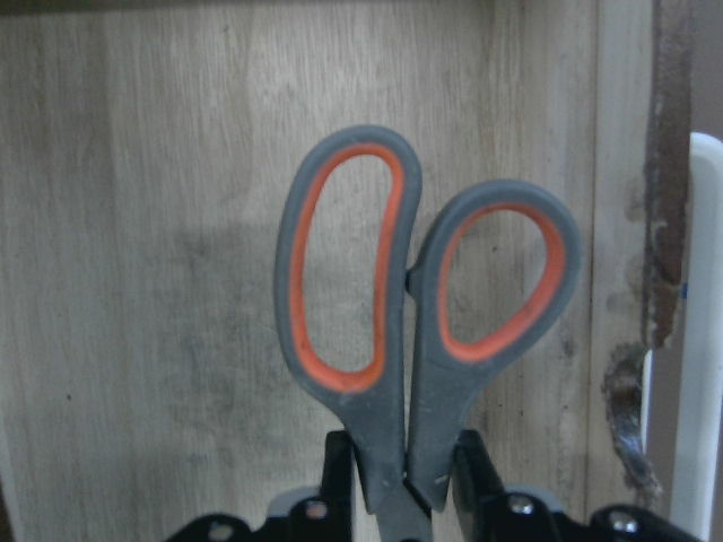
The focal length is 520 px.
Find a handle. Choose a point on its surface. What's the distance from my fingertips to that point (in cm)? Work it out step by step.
Where the fingertips would meet: pixel (402, 461), depth ~ 16.0 cm
Handle: pixel (365, 398), depth ~ 13.8 cm
Forward = object depth - fingertip depth = 13.8 - 16.0 = -2.2 cm
Right of the fingertips ~ -1.2 cm
Down from the fingertips ~ -2.5 cm
Total distance = sqrt(forward**2 + right**2 + down**2) = sqrt((-2.2)**2 + (-1.2)**2 + (-2.5)**2) = 3.5 cm
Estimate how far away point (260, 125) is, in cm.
19.2
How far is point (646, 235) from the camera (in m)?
0.14
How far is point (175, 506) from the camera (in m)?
0.21
